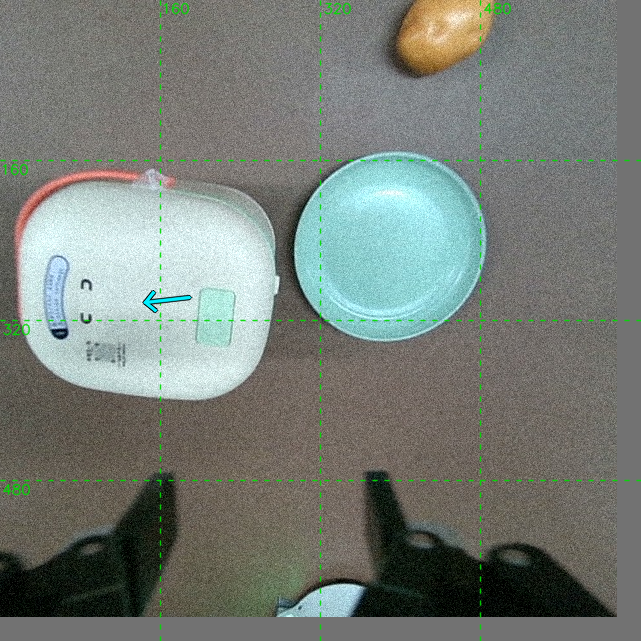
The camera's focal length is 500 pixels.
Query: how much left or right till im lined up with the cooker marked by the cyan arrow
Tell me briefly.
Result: From here, 107 millimetres to the left.
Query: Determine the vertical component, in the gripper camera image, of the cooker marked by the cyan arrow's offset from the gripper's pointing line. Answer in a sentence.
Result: You need 32 millimetres up.
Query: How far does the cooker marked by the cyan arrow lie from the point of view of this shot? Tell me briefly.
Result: Roughly 358 millimetres from the viewpoint.
